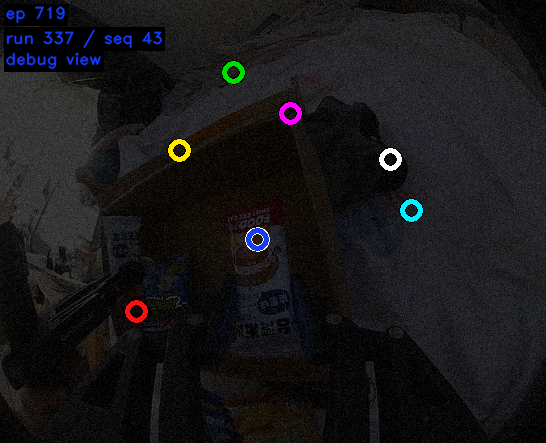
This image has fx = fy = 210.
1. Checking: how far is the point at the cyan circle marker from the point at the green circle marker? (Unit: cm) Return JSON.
{"result_cm": 78.6}
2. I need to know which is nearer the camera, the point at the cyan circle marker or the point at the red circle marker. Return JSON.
{"result": "point at the red circle marker"}
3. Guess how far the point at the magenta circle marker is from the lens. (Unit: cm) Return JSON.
{"result_cm": 12.6}
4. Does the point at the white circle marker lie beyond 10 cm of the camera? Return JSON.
{"result": true}
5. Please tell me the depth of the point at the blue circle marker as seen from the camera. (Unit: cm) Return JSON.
{"result_cm": 11.9}
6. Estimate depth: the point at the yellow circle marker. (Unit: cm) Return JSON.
{"result_cm": 35.0}
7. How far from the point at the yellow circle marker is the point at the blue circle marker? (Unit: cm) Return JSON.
{"result_cm": 31.5}
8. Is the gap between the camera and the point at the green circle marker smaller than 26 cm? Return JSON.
{"result": false}
